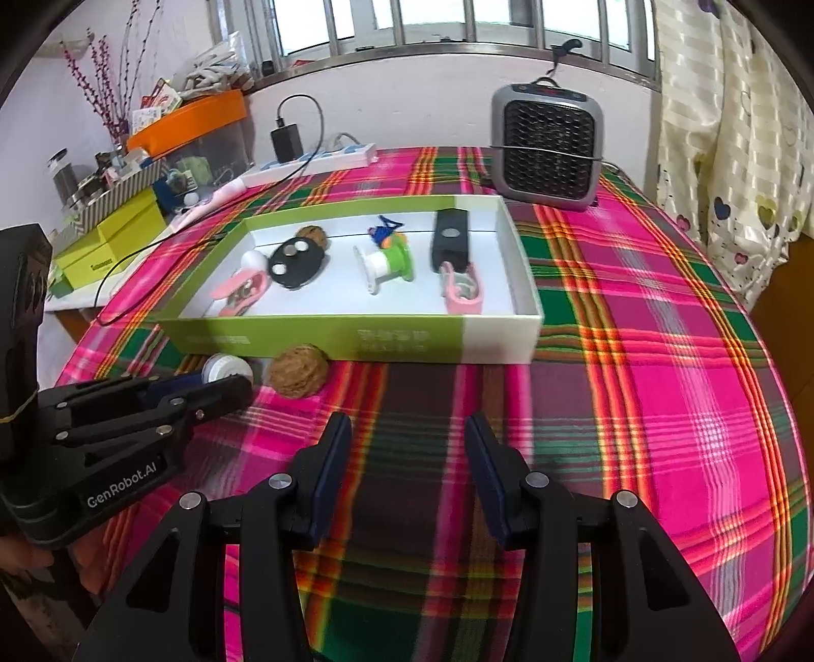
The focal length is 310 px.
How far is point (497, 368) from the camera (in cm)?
16.1
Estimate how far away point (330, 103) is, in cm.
50.9
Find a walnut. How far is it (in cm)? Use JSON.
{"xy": [299, 370], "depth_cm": 14.4}
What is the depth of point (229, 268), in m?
0.247
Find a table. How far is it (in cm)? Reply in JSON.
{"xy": [662, 408], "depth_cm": 12.8}
